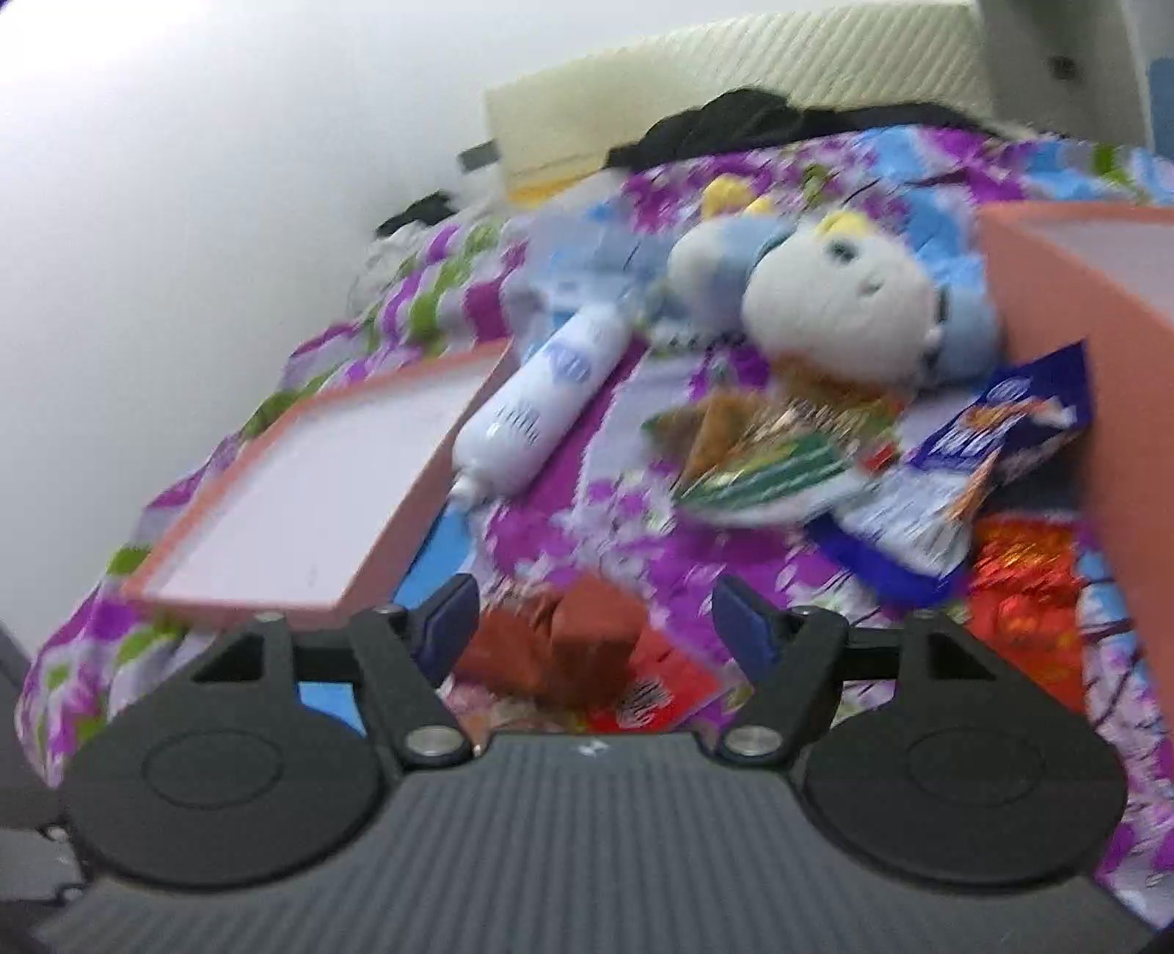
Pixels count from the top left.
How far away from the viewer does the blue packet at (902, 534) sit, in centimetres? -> 20.7 centimetres
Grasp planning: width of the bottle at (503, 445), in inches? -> 2.2 inches
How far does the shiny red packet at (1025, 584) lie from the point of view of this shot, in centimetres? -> 17.0 centimetres
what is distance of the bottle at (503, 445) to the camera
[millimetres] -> 345 millimetres
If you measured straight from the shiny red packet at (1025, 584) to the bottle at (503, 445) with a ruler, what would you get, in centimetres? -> 30.1 centimetres
